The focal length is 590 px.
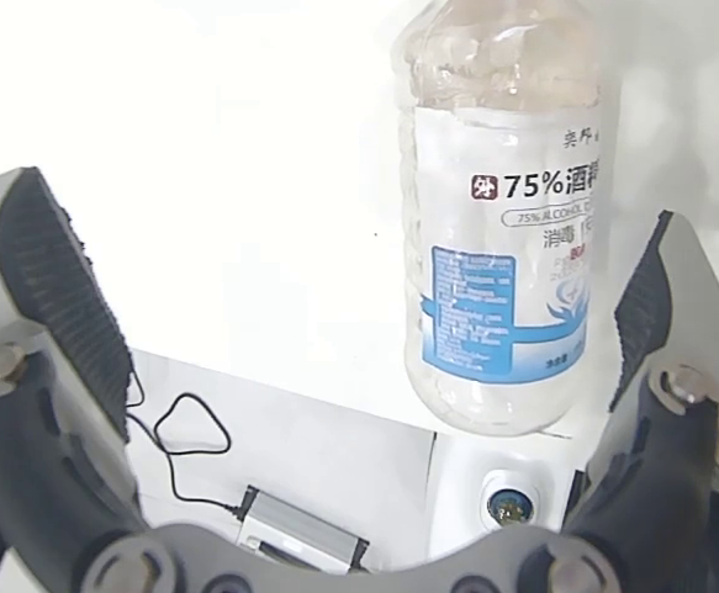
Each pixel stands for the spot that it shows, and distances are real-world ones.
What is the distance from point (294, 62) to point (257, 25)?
21 millimetres

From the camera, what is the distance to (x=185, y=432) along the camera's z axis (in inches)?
50.00

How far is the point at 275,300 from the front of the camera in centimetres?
29.1

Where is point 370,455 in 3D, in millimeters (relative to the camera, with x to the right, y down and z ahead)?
(21, 292, 1163)

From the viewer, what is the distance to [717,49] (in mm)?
183

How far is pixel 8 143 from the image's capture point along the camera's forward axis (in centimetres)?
28.3

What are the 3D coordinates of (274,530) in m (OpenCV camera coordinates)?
(-0.168, 0.458, 1.252)

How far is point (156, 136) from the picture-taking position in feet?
0.844

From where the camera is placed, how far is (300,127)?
0.778 ft

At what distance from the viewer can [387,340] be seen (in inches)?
11.26

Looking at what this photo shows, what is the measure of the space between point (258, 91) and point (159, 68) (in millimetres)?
46

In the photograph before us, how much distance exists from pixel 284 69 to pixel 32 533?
0.641 ft

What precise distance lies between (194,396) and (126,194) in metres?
0.989

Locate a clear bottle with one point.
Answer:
[502, 175]

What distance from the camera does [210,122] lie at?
0.810 ft
